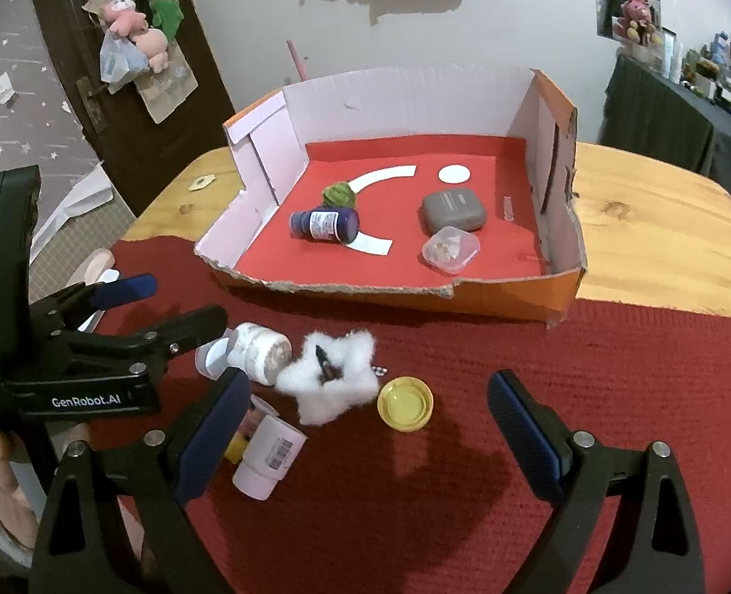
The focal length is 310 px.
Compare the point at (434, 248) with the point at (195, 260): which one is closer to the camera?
the point at (434, 248)
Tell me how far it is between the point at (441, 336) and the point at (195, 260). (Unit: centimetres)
about 26.3 cm
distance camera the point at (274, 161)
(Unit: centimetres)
about 30.5 cm
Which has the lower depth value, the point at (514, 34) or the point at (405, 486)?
the point at (405, 486)
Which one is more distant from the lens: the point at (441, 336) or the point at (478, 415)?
the point at (441, 336)
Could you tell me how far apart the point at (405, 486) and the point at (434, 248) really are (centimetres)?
about 15.7 cm
